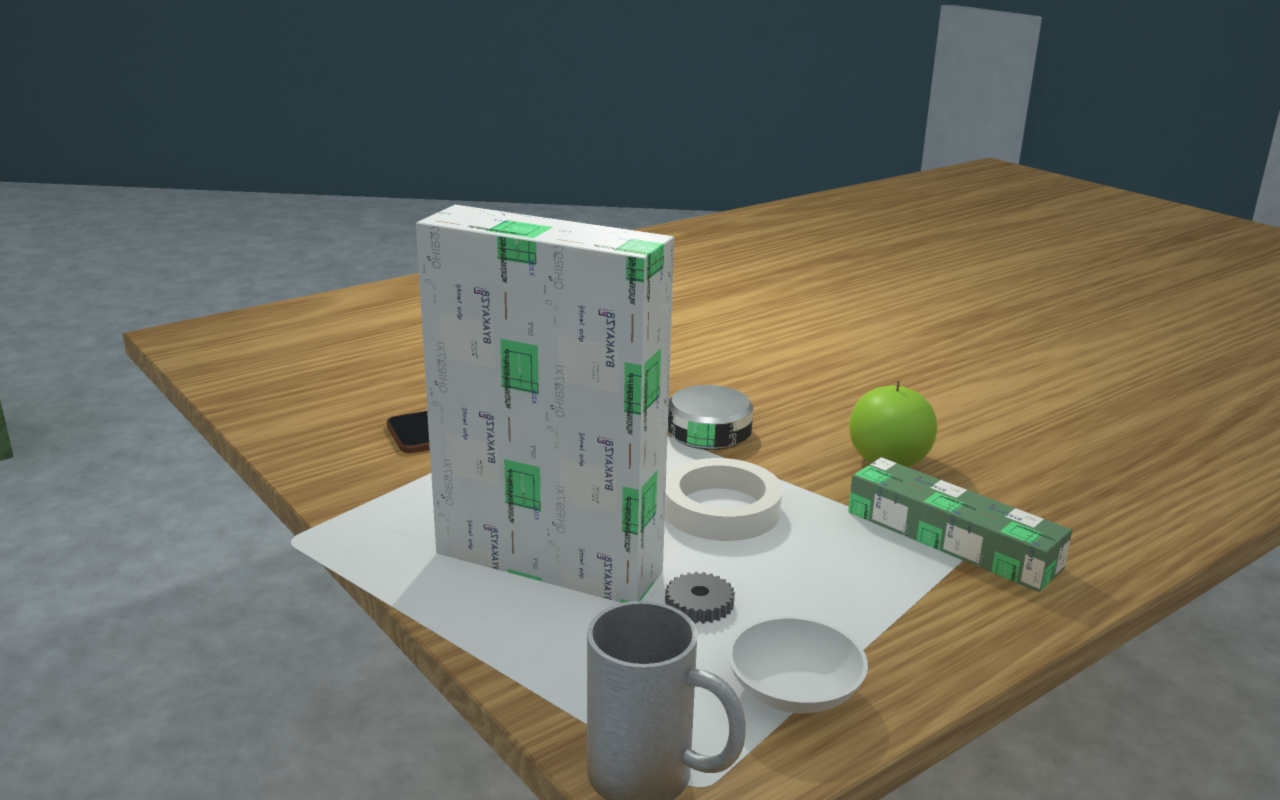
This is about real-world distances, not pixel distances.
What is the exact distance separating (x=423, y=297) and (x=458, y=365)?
5.7 cm

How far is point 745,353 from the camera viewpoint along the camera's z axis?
1.367m

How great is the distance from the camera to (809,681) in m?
0.818

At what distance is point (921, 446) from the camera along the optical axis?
108.1cm

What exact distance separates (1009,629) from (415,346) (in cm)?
76.0

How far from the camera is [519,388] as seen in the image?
866 mm

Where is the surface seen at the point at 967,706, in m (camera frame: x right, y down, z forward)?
(0.225, 0.210, 0.804)

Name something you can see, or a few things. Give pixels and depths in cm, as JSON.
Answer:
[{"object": "box", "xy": [548, 396], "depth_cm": 85.8}, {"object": "gear", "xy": [700, 596], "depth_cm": 89.7}]

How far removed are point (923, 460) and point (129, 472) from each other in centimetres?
177.6

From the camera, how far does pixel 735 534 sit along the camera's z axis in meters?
0.990

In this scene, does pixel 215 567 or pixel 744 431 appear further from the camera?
pixel 215 567

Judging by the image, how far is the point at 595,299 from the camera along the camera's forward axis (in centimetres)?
81.0

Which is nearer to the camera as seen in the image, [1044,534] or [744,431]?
[1044,534]

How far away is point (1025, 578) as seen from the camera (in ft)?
3.067

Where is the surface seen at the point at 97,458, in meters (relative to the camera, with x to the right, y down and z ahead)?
(-1.108, 0.120, 2.396)

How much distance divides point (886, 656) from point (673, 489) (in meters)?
0.250

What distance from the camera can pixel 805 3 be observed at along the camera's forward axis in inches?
151.18

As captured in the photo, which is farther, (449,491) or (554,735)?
(449,491)
